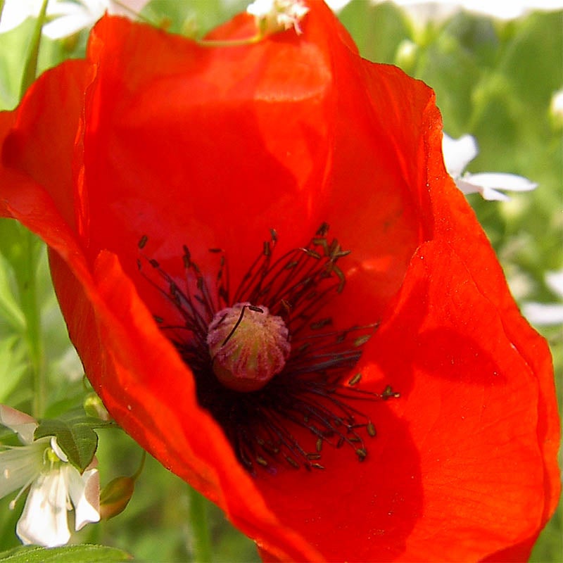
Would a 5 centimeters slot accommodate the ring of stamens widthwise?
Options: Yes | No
Yes
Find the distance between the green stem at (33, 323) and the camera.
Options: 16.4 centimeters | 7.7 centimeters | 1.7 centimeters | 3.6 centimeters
16.4 centimeters
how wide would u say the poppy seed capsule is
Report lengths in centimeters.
0.9 centimeters
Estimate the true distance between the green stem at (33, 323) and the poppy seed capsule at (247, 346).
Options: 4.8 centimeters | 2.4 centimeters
2.4 centimeters
